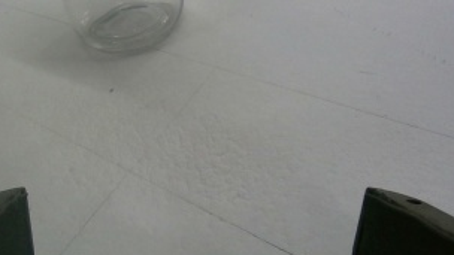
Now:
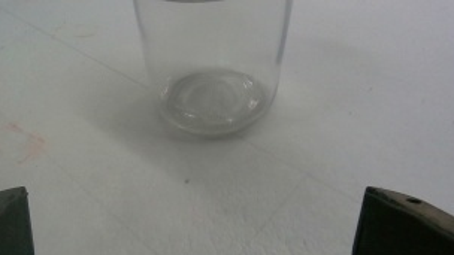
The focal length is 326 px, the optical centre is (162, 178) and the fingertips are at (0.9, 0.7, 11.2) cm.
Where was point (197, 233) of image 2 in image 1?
[123, 127]
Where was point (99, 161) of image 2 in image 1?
[29, 89]
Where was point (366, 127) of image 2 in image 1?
[264, 24]
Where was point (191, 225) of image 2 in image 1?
[118, 122]
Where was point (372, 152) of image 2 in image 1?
[270, 42]
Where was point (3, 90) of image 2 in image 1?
out of view
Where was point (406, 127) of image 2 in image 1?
[298, 19]
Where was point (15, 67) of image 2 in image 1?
out of view
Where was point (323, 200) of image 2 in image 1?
[230, 83]
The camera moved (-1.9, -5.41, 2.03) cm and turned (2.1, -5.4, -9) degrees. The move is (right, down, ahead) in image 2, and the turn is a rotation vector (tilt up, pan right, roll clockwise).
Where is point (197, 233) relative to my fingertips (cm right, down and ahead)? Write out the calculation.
Match in image 1: (123, 127)
Lens distortion: small
With the camera's turn undone = (123, 127) rotated by (-2.1, 5.4, 9) degrees = (161, 136)
Parallax in y = 136 − 233 = -97 px
Pixels from centre = 136 − 178 = -42 px
Depth = (focal length × move down − pixels from centre × move ahead) ÷ parallax = (326 × (-5.41) − (-42) × 2.03) ÷ (-97) = (-1763.66 − (-85.26)) ÷ (-97) = -1678.4 ÷ (-97) = 17.3 cm
Right of the camera = (x − centre x) × depth ÷ focal length = (197 − 162) × 17.3 ÷ 326 = 1.9 cm
Down from the camera = (y − centre y) × depth ÷ focal length = (233 − 178) × 17.3 ÷ 326 = 2.9 cm
Offset = (right, down, depth) − fingertips = (1.9, 2.9, 17.3) − (0.9, 0.7, 11.2) = (1.0, 2.2, 6.1) cm
Between the fingers? no
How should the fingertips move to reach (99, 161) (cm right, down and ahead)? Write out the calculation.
Match in image 1: (29, 89)
Lens distortion: small
With the camera's turn undone = (29, 89) rotated by (-2.1, 5.4, 9) degrees = (78, 88)
Parallax in y = 88 − 161 = -73 px
Pixels from centre = 88 − 178 = -90 px
Depth = (focal length × move down − pixels from centre × move ahead) ÷ parallax = (326 × (-5.41) − (-90) × 2.03) ÷ (-73) = (-1763.66 − (-182.7)) ÷ (-73) = -1580.96 ÷ (-73) = 21.7 cm
Right of the camera = (x − centre x) × depth ÷ focal length = (99 − 162) × 21.7 ÷ 326 = -4.2 cm
Down from the camera = (y − centre y) × depth ÷ focal length = (161 − 178) × 21.7 ÷ 326 = -1.1 cm
Offset = (right, down, depth) − fingertips = (-4.2, -1.1, 21.7) − (0.9, 0.7, 11.2) = (-5.1, -1.8, 10.5) cm
Between the fingers? no
